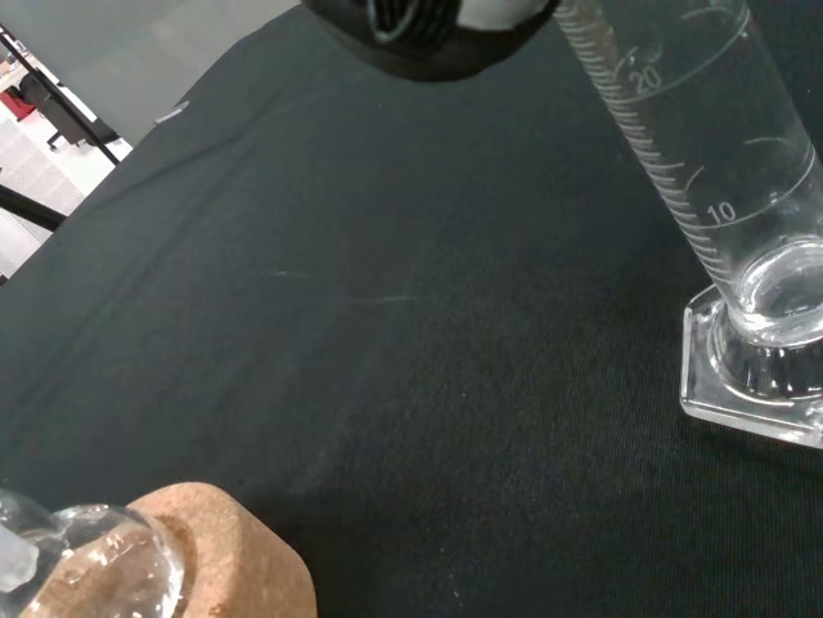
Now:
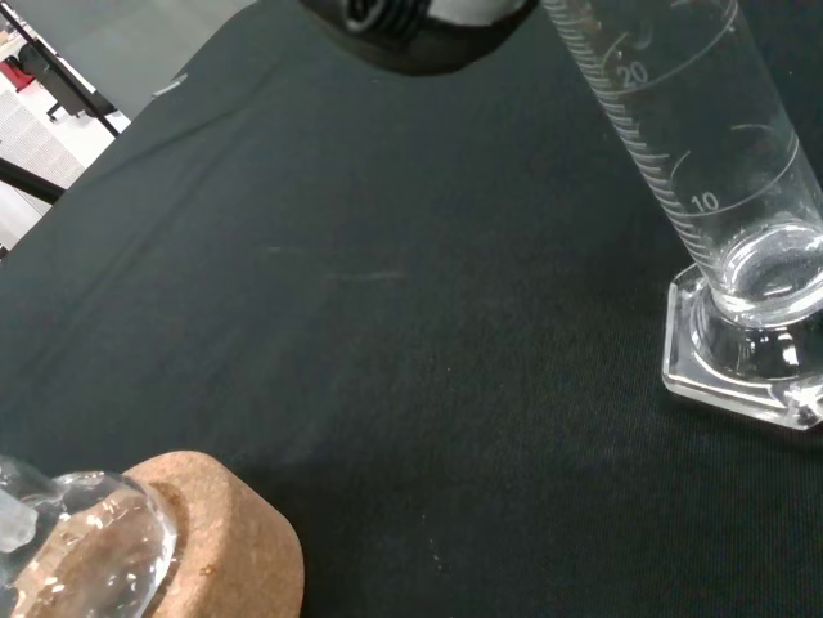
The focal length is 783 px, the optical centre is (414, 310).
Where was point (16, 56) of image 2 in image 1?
[17, 86]
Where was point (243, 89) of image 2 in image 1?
[246, 115]
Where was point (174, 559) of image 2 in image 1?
[181, 596]
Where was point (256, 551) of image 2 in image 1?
[267, 589]
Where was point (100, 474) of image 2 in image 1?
[104, 507]
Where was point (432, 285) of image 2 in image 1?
[444, 308]
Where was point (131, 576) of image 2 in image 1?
[137, 614]
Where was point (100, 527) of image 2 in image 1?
[104, 563]
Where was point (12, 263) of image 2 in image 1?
[10, 291]
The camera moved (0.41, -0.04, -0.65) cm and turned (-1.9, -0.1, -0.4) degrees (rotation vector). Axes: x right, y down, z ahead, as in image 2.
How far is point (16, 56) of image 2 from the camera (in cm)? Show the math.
Match in image 1: (17, 86)
Lens distortion: small
With the camera's turn undone = (17, 86) rotated by (1.9, 0.1, 0.4) degrees = (16, 55)
Parallax in y = 55 - 56 = -1 px, too small to triangulate
Estimated depth ≈ 419.8 cm
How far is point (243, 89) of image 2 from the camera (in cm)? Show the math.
Match in image 1: (246, 115)
Lens distortion: small
With the camera's turn undone = (246, 115) rotated by (1.9, 0.1, 0.4) degrees = (247, 86)
Parallax in x = 247 - 243 = 4 px, too small to triangulate
Estimated depth ≈ 61.3 cm
